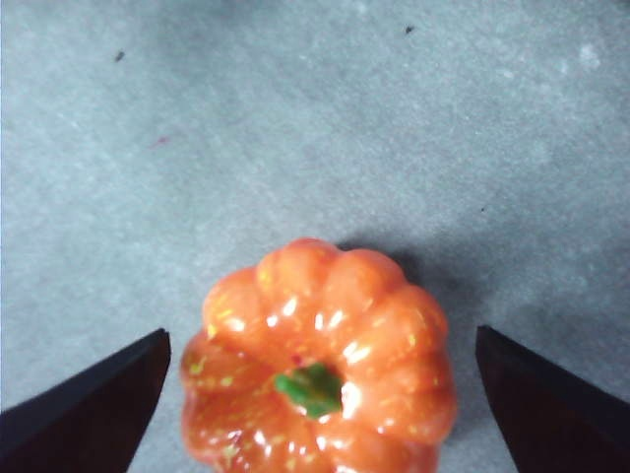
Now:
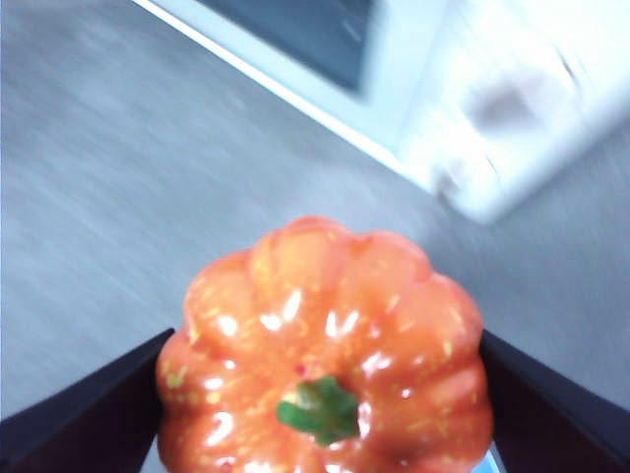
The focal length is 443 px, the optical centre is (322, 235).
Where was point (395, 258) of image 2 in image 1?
moved
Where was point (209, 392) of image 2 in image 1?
moved
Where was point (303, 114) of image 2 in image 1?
out of view
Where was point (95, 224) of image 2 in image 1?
[282, 225]
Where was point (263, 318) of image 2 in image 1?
moved
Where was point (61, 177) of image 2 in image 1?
[243, 124]
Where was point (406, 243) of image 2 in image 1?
moved
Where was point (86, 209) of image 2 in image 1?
[271, 193]
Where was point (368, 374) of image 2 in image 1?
moved
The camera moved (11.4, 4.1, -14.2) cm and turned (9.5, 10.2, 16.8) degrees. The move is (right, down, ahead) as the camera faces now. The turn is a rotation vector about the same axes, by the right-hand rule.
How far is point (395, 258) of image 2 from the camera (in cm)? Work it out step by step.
In image 1: it moved, so can't triangulate
Estimated depth ≈ 10.0 cm
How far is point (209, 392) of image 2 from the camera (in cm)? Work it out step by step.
In image 1: it moved, so can't triangulate
Estimated depth ≈ 8.9 cm
